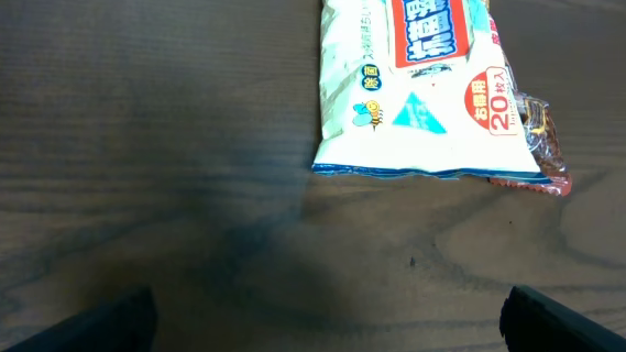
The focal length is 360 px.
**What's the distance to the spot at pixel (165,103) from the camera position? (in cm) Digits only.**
19

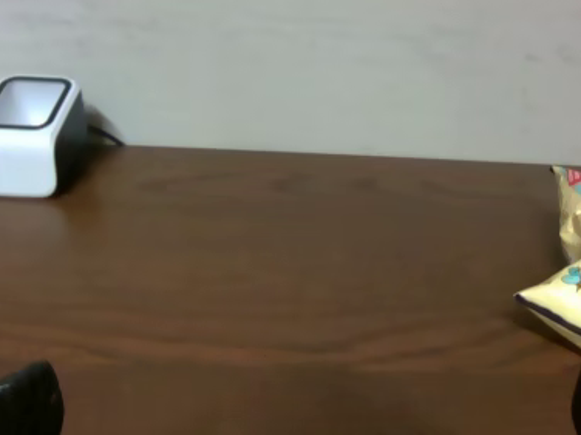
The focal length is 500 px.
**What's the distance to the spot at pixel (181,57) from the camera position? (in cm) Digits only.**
57

